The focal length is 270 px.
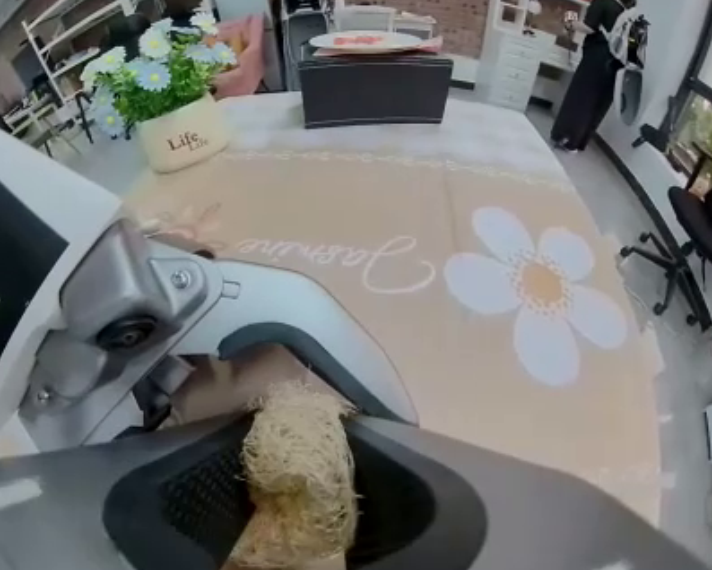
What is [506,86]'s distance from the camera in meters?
2.130

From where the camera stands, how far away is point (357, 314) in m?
0.200

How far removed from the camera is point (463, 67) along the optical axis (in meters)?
2.438

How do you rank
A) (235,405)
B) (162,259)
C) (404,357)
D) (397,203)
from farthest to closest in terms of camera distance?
(397,203) > (404,357) > (235,405) > (162,259)

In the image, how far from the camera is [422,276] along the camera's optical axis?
0.222 metres

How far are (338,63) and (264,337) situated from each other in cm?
35.4

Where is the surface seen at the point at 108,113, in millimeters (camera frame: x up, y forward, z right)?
(195, 189, -263)

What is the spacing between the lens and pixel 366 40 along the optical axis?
0.303 metres

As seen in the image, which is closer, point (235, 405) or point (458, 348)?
point (235, 405)

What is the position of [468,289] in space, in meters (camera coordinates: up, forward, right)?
(-0.004, 0.217, 0.092)

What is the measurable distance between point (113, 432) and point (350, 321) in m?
0.108

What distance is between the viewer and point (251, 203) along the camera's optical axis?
0.871 feet

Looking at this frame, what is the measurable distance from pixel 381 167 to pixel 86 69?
0.358 metres

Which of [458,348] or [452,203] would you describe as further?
[452,203]

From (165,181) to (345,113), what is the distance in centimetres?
26.7

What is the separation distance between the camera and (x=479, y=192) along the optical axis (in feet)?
0.941

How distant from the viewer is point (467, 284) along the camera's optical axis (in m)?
0.220

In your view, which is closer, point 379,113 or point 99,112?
point 99,112

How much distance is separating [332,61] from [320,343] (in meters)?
0.353

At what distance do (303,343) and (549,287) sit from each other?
8.91 inches

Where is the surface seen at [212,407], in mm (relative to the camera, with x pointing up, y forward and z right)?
(-84, 155, -93)

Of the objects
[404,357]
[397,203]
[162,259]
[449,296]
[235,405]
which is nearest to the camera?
[162,259]

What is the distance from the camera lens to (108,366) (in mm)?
72
